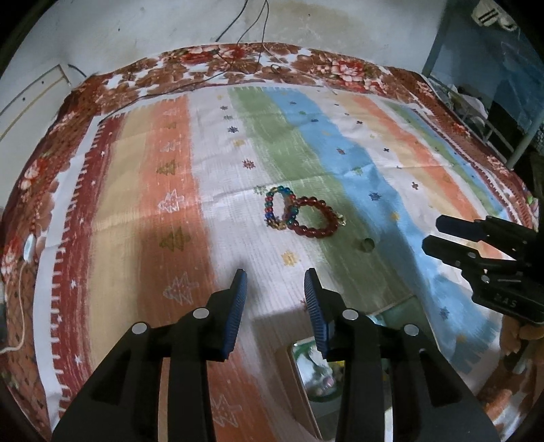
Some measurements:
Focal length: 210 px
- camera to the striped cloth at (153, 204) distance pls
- 10.5 in
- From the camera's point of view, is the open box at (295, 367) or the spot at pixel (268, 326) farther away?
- the spot at pixel (268, 326)
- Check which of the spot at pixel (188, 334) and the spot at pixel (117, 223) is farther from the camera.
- the spot at pixel (117, 223)
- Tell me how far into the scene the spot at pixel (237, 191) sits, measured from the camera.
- 11.8 in
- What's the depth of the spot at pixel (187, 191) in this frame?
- 11.3 in
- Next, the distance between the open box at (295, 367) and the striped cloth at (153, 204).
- 10.8 in
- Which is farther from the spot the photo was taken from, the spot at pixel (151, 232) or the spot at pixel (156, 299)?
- the spot at pixel (151, 232)
